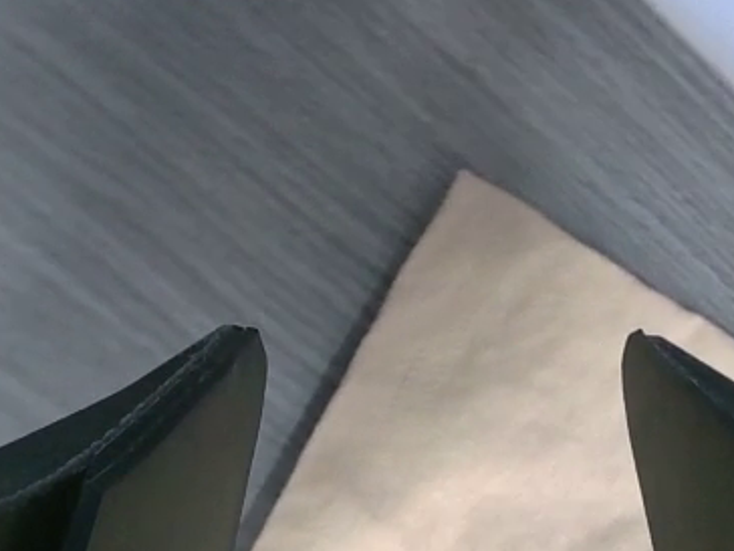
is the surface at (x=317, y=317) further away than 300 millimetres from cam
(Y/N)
N
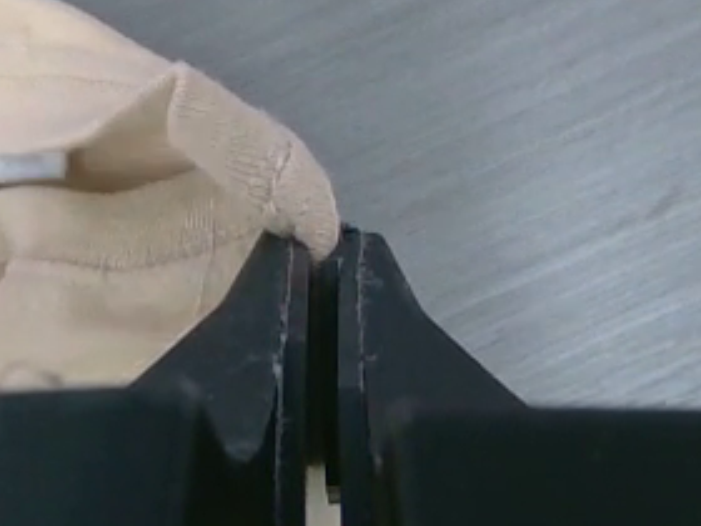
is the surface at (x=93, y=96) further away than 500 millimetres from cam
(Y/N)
N
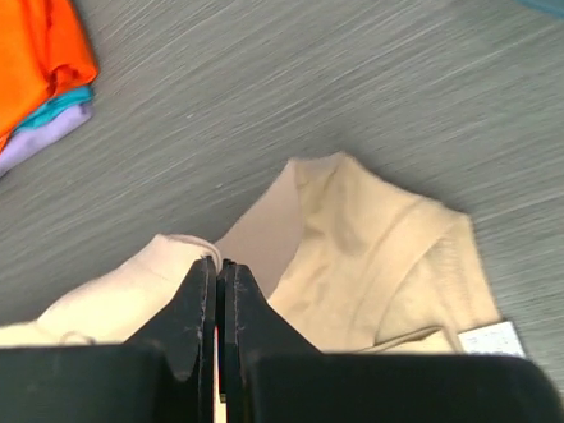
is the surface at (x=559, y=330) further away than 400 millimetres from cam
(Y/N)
N
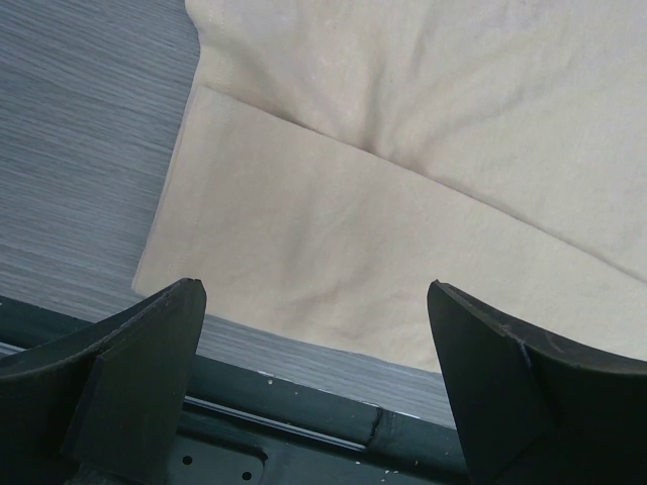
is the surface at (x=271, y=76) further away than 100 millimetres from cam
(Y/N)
Y
